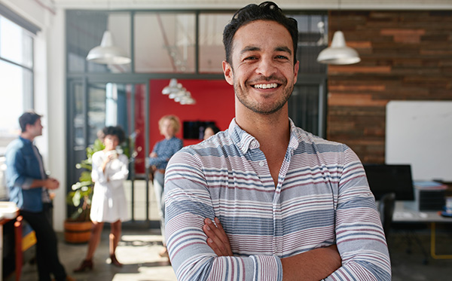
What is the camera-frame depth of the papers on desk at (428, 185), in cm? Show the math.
Opposite edges: (413, 186), (446, 186)
Real span parallel to the image plane ≈ 37.7 cm
Apparent span = 446 - 413 = 33 px
Focal length ≈ 370 px
Depth = focal length · real span / apparent span = 370 · 37.7 / 33 = 422.7 cm
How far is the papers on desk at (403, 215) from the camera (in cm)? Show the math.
Opposite edges: (393, 215), (413, 216)
Real span parallel to the image plane ≈ 21.8 cm
Apparent span = √((413 - 393)² + (216 - 215)²) = 20 px
Depth = focal length · real span / apparent span = 370 · 21.8 / 20 = 403.3 cm
